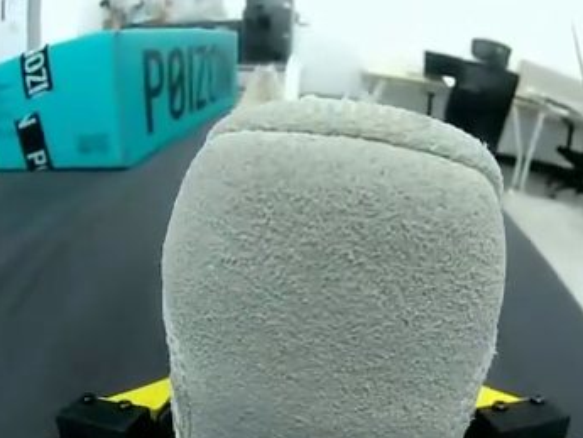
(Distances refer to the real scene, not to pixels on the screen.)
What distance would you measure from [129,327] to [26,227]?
184mm

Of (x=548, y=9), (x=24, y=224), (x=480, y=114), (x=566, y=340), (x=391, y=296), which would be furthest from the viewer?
(x=548, y=9)

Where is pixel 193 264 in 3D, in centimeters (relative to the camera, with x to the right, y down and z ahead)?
(-1.7, 0.8, 6.1)

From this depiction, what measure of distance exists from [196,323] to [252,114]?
4.1cm

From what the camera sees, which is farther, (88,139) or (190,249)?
(88,139)

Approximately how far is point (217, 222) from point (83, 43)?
1.237ft

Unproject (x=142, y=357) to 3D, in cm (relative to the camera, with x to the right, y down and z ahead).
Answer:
(-7.0, 6.3, 14.7)

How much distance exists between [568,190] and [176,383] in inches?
146.49

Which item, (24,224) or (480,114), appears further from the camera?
(480,114)

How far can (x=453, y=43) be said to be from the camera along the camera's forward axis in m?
2.66

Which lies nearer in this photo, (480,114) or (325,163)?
(325,163)

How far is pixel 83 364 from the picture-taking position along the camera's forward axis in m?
0.14

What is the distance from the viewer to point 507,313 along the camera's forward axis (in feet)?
0.58

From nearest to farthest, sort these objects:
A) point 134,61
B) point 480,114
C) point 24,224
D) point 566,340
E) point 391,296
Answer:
point 391,296
point 566,340
point 24,224
point 134,61
point 480,114

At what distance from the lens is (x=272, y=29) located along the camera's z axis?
242.8cm

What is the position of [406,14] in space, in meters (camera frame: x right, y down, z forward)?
(0.943, -1.788, 2.602)

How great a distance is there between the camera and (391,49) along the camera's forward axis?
275.2cm

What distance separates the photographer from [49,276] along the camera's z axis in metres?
0.20

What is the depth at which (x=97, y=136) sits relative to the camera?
356 millimetres

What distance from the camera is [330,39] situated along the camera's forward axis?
2.75 meters

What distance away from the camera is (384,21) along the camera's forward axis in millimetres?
2649

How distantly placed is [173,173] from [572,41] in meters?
4.02

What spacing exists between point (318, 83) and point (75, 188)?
287.4 cm
